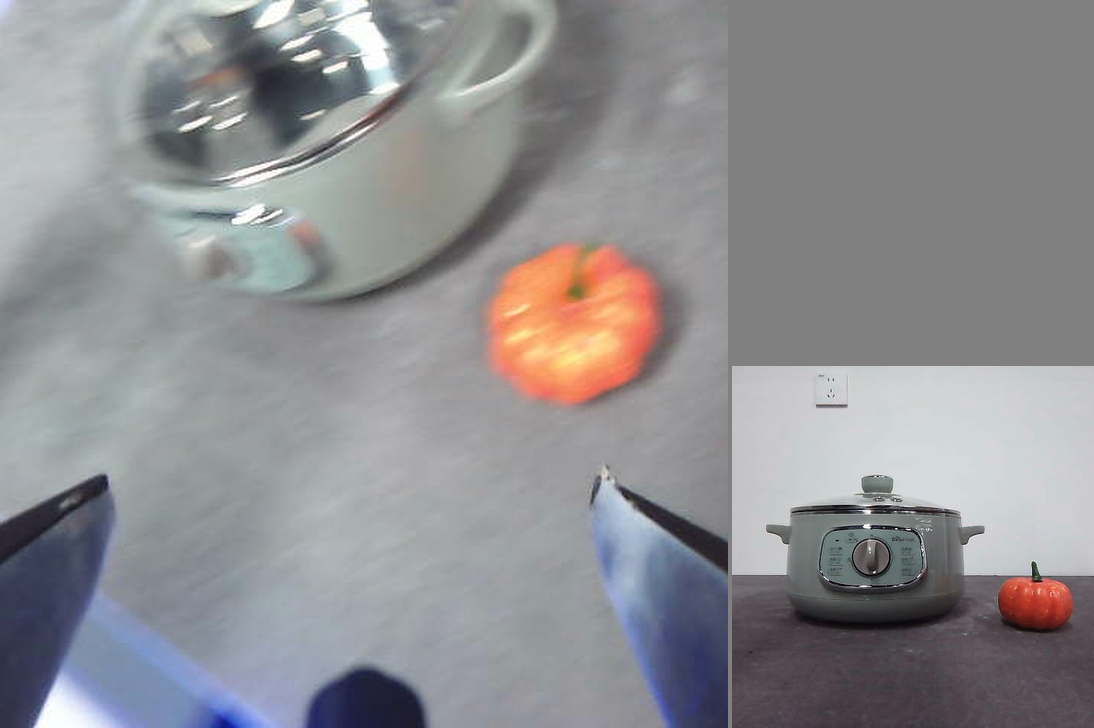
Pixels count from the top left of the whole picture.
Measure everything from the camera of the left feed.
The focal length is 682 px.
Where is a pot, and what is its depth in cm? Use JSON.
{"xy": [358, 199], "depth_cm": 35.7}
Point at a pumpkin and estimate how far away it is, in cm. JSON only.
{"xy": [574, 322], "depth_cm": 34.0}
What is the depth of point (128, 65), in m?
0.444
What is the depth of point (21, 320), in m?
0.563
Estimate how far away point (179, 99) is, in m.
0.470
